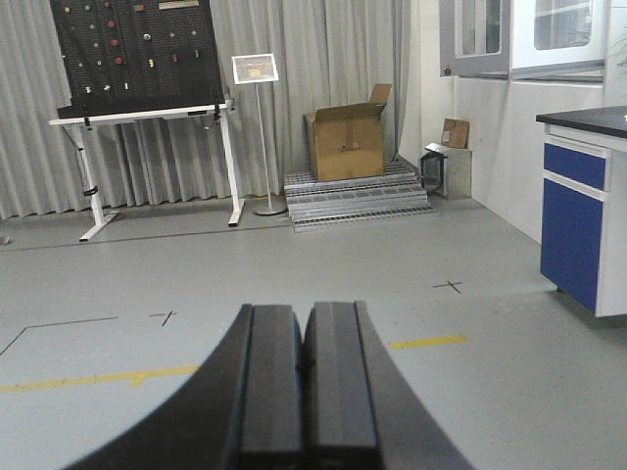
The Euclidean distance from the surface at <613, 420> to the surface at <314, 16> measures 3.34 m.
Measured point to point, the surface at <140, 172> and the surface at <386, 85> are 2.10 m apart.
Between the surface at <140, 172> and the surface at <506, 291>, the object deeper in the scene is the surface at <140, 172>.
The photo places the surface at <314, 16> at a depth of 3.81 m.
The surface at <613, 420> has a depth from the camera of 1.35 m.
Of the pair the surface at <590, 409> and the surface at <374, 43>, the one farther out is the surface at <374, 43>.
